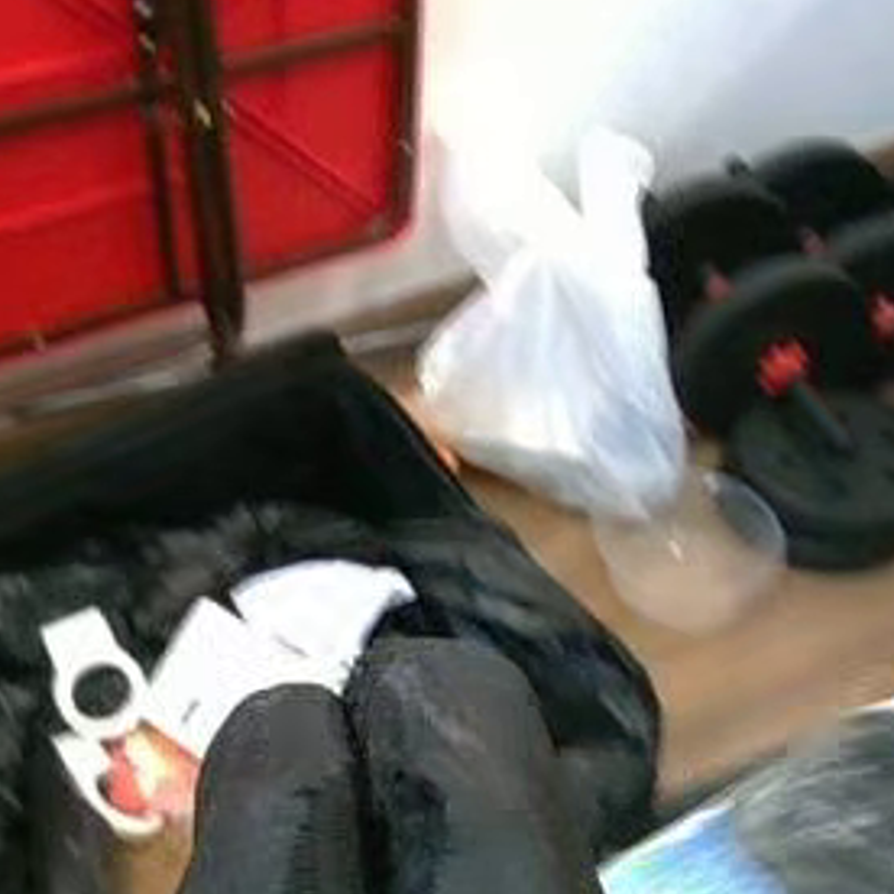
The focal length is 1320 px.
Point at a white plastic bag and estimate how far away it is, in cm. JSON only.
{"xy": [545, 383], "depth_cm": 129.9}
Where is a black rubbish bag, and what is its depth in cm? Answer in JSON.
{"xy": [286, 458], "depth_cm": 106.9}
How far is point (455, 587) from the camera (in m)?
0.949
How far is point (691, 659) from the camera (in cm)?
119.6
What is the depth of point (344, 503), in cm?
107.5
